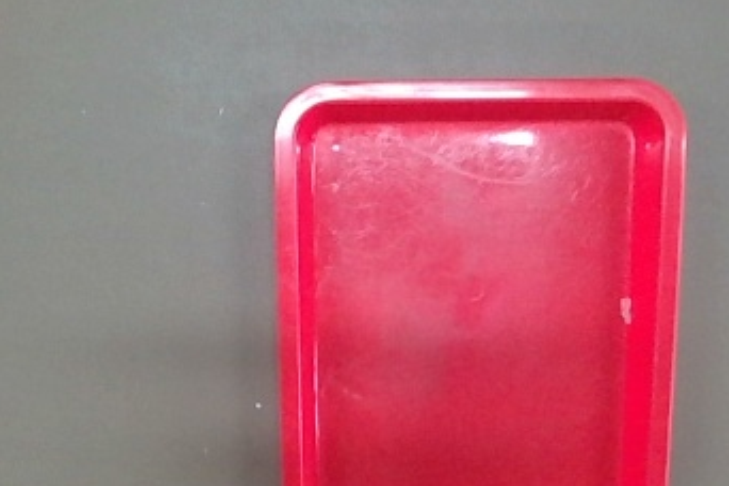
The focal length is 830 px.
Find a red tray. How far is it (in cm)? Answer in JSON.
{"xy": [480, 229], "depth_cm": 56.4}
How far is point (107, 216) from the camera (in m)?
0.57
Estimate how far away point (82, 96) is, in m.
0.56
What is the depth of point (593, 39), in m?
0.54
